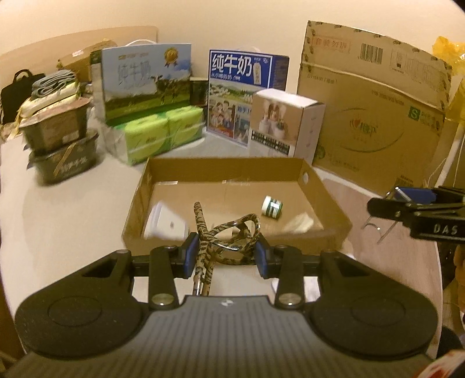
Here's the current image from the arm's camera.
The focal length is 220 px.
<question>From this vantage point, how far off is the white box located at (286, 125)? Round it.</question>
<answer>~44 centimeters</answer>
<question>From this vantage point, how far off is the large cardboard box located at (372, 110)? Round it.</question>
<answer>~41 centimeters</answer>
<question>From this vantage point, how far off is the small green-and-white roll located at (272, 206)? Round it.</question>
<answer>~38 centimeters</answer>
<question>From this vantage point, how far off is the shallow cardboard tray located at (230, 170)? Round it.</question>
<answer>~46 centimeters</answer>
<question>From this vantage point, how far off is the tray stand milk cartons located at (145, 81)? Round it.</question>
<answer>~49 centimeters</answer>
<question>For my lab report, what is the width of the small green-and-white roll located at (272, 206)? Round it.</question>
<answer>~4 centimeters</answer>
